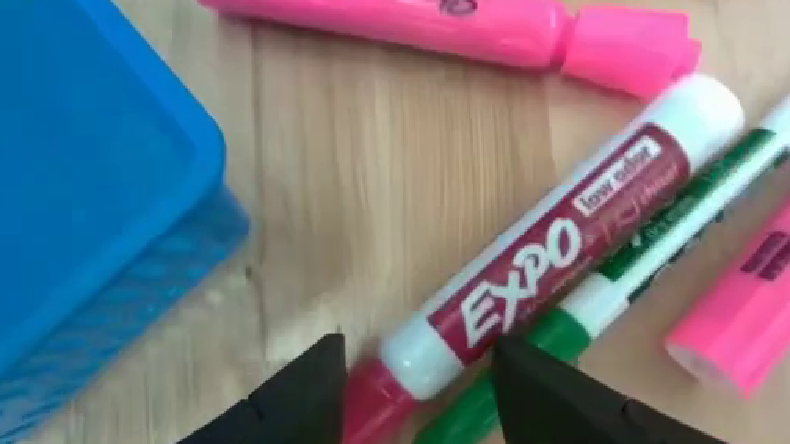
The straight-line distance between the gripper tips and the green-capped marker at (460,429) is 17 mm.
